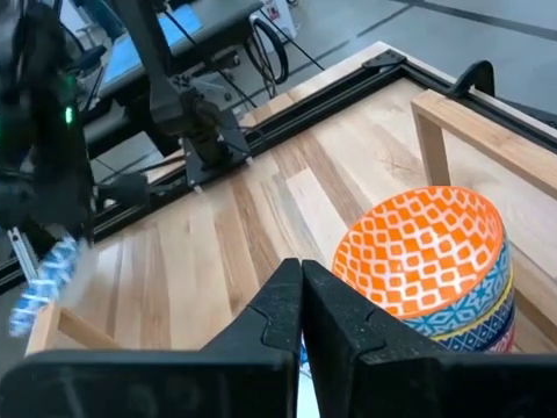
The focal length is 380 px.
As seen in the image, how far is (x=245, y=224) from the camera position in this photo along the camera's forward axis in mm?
568

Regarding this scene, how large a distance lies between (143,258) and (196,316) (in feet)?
0.616

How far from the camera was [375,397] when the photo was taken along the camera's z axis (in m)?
0.052

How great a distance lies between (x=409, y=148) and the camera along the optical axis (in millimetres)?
541

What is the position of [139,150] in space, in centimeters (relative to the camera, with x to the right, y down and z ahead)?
(-37.7, -15.9, 100.7)

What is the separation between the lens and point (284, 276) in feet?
0.297

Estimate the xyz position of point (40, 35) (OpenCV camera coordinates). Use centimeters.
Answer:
(-25.1, -18.3, 38.4)

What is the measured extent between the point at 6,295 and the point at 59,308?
516 millimetres

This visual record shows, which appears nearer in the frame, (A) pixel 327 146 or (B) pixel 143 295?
(B) pixel 143 295

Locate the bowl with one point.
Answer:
(46, 279)

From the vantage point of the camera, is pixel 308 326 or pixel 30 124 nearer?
pixel 308 326

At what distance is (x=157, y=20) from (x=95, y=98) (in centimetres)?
56.9

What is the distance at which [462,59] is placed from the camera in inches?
87.79

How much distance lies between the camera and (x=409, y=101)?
61.8 centimetres

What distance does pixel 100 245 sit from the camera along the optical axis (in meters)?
0.695

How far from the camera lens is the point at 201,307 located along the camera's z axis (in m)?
0.488

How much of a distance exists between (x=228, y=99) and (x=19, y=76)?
34.3cm

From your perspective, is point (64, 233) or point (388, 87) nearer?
point (64, 233)
